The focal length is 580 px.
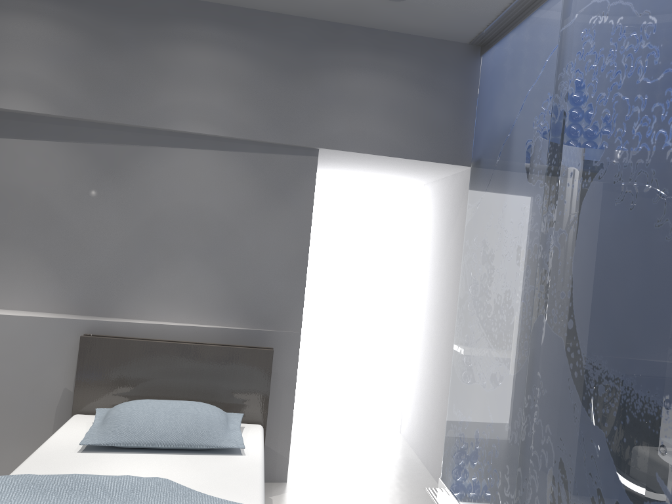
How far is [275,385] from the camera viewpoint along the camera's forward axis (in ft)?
11.3

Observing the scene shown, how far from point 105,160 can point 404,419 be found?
290 centimetres

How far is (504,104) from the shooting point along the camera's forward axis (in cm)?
314

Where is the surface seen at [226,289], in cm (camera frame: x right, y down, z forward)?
(-64, 22, 341)

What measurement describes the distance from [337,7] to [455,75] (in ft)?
2.76

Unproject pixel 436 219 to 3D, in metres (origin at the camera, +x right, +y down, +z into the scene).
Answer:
(0.73, -0.24, 4.24)

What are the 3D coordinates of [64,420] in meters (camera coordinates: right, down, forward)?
(-1.48, 0.92, 3.17)

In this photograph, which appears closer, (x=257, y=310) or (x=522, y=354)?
(x=522, y=354)

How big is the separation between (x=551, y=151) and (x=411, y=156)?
113 cm

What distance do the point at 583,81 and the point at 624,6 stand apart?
1.01 feet

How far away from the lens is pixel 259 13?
11.0 ft

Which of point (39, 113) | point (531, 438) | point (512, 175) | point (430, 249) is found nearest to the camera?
point (531, 438)

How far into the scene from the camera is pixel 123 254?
10.9 feet

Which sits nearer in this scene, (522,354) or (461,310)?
(522,354)

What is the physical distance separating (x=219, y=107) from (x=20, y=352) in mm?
1718

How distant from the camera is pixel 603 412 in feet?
6.49

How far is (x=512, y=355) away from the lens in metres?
2.75

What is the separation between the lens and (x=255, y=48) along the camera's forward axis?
3.37 m

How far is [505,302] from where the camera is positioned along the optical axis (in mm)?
2889

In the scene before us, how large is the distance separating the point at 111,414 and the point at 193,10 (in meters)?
2.23

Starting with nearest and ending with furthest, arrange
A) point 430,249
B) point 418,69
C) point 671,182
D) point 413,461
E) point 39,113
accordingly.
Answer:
point 671,182, point 39,113, point 418,69, point 413,461, point 430,249

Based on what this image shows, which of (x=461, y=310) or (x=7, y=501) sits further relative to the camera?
(x=461, y=310)

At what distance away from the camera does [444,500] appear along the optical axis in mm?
3429
